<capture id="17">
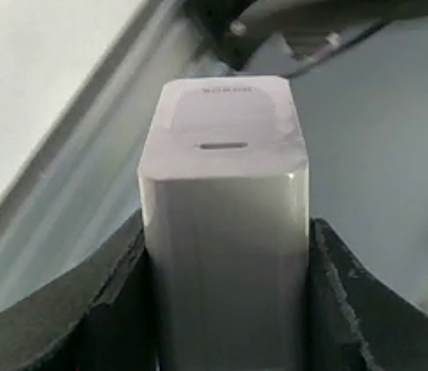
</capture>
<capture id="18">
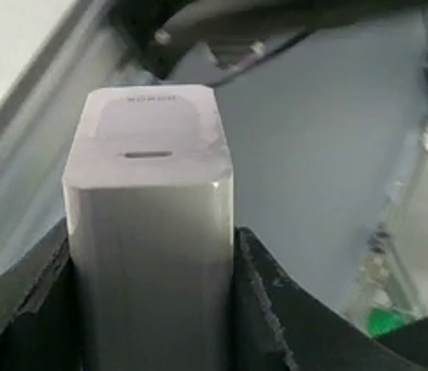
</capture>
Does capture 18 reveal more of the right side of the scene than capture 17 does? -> yes
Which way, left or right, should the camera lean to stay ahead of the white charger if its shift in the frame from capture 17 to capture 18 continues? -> left
